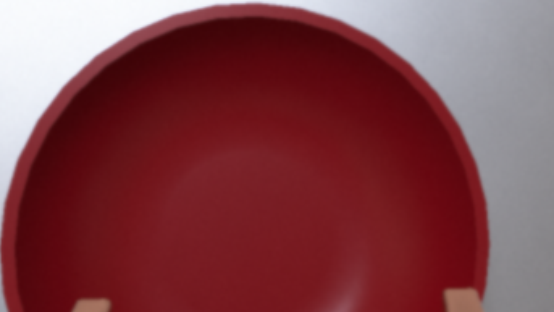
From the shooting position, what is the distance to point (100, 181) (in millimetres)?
221

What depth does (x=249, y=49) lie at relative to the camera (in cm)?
21.7

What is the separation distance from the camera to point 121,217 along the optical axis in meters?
0.225

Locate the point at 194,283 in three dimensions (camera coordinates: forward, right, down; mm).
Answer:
(228, -20, 31)

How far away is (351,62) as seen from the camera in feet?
0.704

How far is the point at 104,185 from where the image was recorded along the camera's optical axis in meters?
0.221

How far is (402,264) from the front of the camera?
227mm

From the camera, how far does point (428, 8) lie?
0.238 meters

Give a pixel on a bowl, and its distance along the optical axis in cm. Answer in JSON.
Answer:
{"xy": [249, 222], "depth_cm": 22.9}

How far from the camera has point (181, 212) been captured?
228 millimetres
